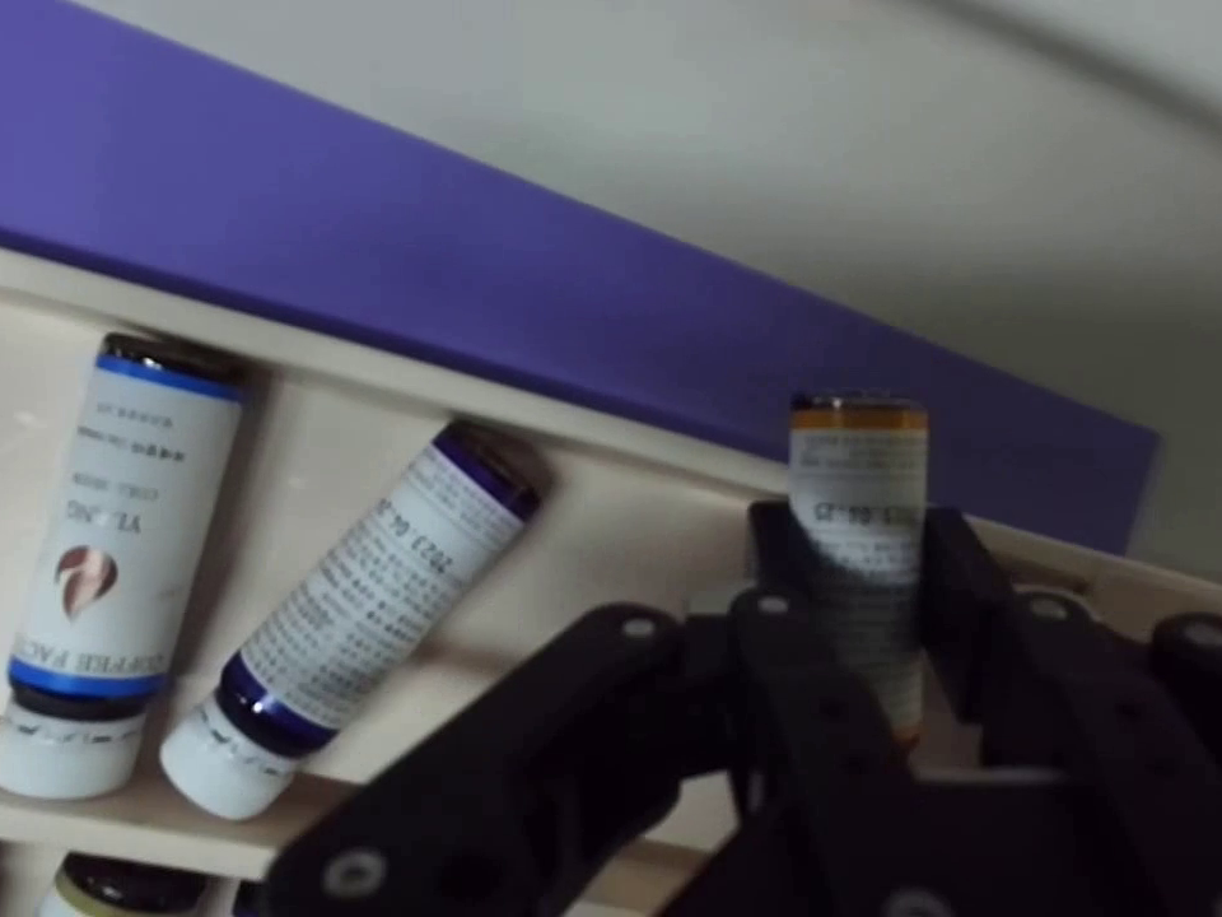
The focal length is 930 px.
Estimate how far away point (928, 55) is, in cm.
21.4
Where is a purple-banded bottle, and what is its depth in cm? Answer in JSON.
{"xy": [406, 562], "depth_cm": 16.5}
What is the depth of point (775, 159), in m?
0.207
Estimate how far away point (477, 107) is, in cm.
19.4
